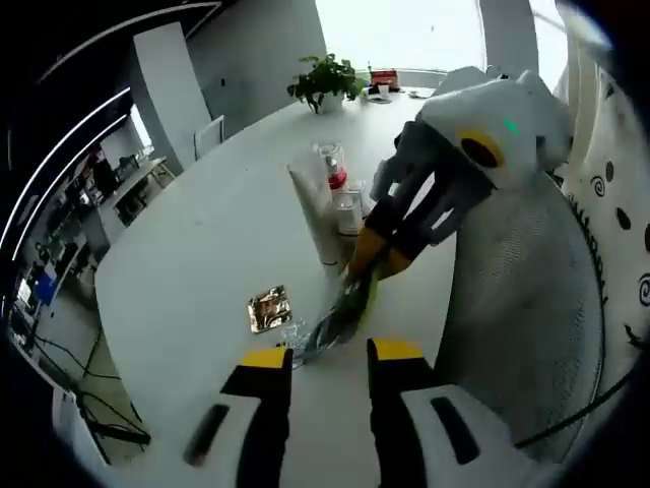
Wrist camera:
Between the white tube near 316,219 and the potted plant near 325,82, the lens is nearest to the white tube.
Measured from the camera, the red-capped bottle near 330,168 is 24cm away.
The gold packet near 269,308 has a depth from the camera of 29cm.
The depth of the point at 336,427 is 17cm.
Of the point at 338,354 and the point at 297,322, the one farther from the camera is the point at 297,322.
